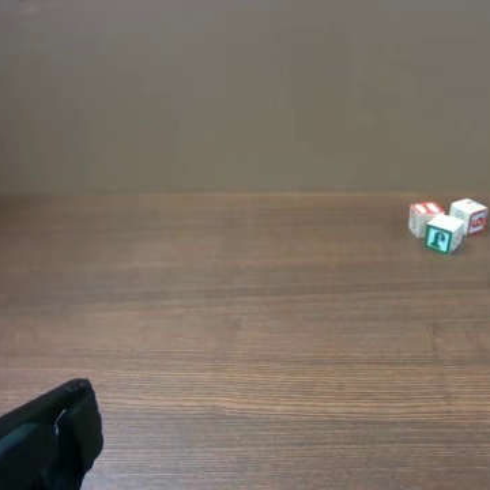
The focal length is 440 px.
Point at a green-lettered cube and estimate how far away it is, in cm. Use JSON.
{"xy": [444, 233], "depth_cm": 45.9}
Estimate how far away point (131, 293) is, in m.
0.42
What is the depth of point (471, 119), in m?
0.57
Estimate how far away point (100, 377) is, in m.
0.33
